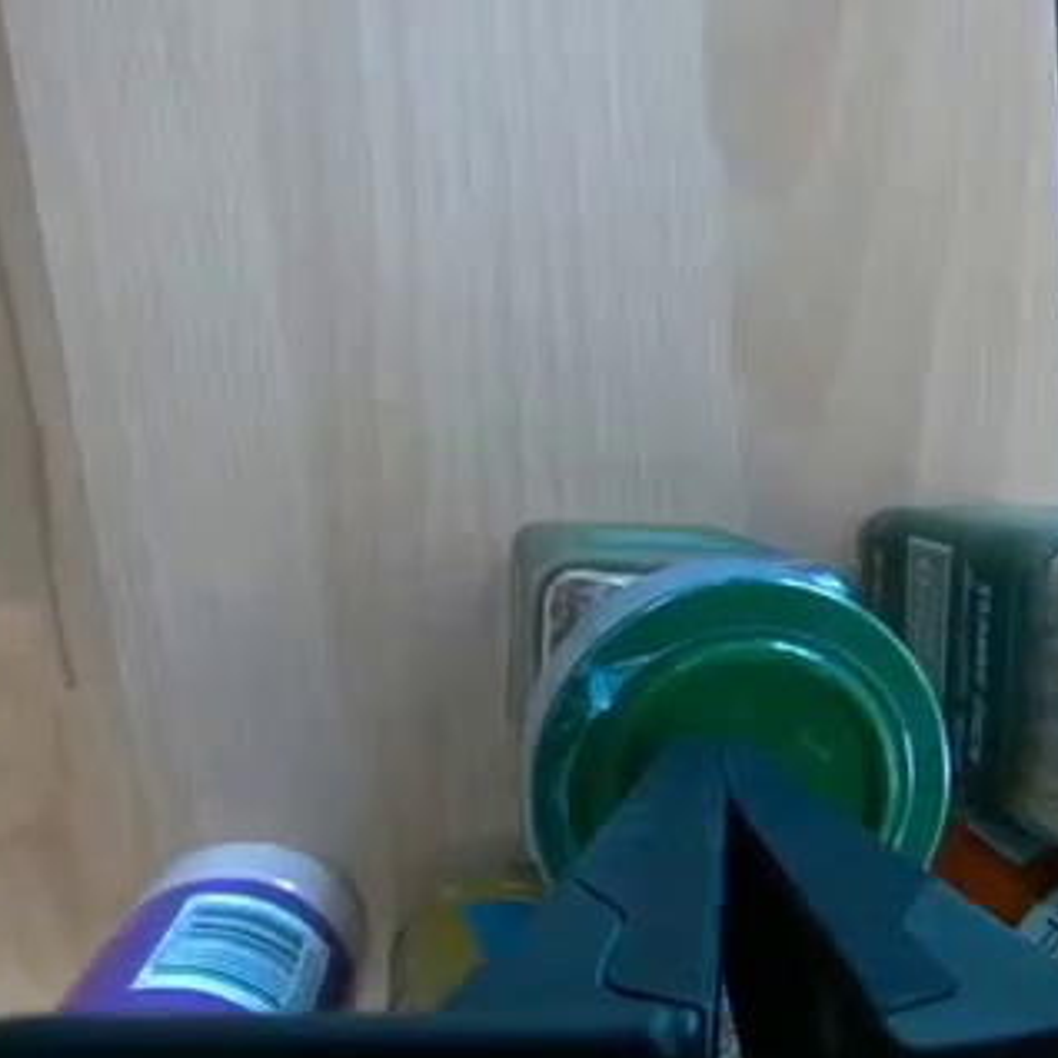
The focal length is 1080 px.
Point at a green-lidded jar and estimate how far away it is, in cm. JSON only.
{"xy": [733, 650], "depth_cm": 10.6}
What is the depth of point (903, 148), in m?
0.207
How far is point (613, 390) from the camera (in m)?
0.206
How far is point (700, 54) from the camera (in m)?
0.200
